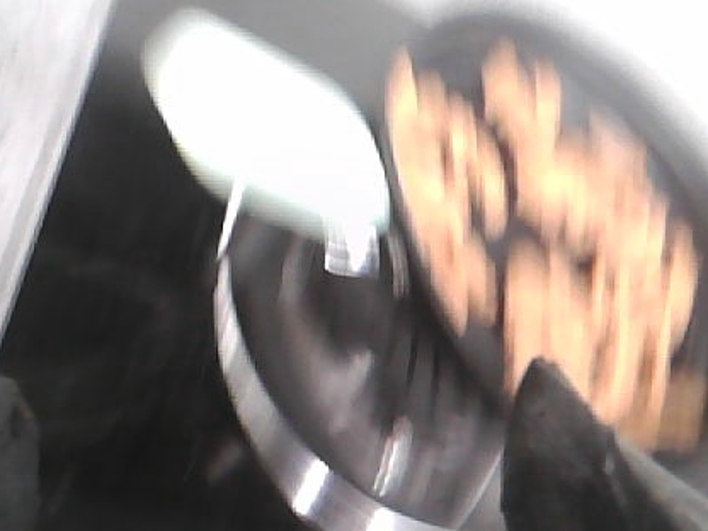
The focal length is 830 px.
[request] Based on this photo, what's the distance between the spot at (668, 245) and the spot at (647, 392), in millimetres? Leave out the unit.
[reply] 62
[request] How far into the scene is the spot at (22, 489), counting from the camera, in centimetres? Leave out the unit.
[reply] 9.3
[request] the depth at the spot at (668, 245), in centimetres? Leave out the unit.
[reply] 32.2
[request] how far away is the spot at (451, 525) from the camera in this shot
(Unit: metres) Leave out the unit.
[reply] 0.291
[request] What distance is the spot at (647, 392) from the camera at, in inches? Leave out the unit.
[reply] 11.5
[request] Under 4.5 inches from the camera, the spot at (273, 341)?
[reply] no
